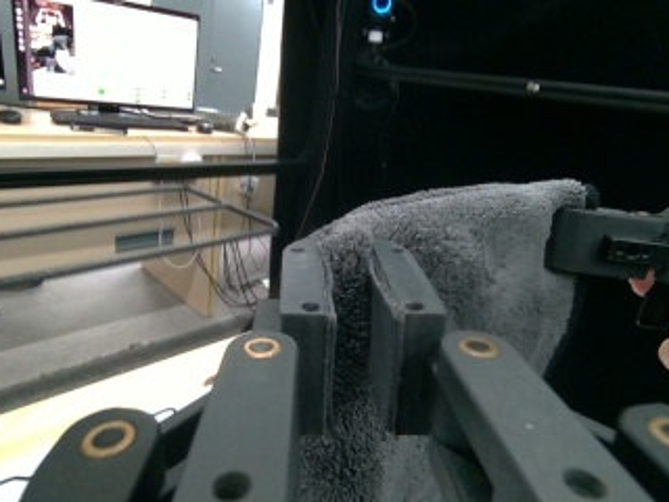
Has point (x=174, y=281) got more than 0.83 metres of space between it and the camera?
yes

What is the depth value of point (x=162, y=151), in metres? No need to be exact.
Its depth is about 1.4 metres.

From this vantage point, how far off is point (x=331, y=90), in metres? No need to be exact.
The camera is 1.4 metres from point (x=331, y=90).

What is the Euclidean distance between point (x=162, y=151) and the grey towel seen at (x=469, y=260), in metres? No need to be exact.
approx 1.5 metres

What's the distance to point (x=226, y=183) from the camera position, in metres? No need to be exact.
1.7 metres, roughly.

I need to know: is the grey towel seen at (x=469, y=260) nearer the camera than point (x=479, y=90) is?
yes

Between point (x=331, y=90) and point (x=316, y=398), what's the distance, in metres? No need to be exact.
1.5 metres or so.

Would point (x=316, y=398) be farther from the viewpoint than point (x=93, y=473)?
yes

